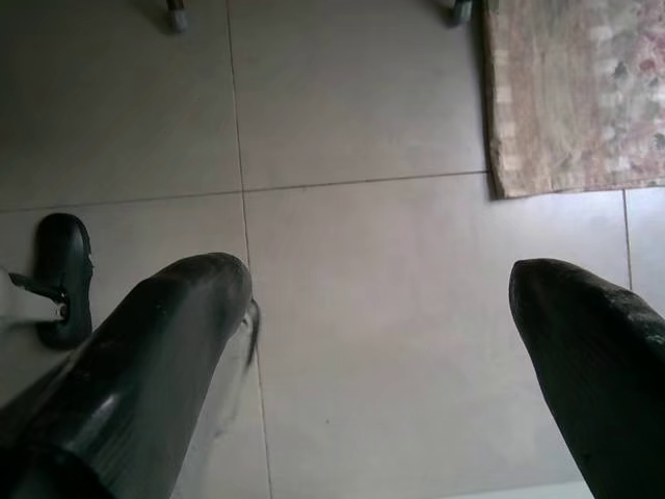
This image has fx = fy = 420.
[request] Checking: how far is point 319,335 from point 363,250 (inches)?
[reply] around 5.7 inches
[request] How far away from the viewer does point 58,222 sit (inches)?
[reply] around 23.6 inches
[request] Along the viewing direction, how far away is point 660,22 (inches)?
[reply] around 25.4 inches
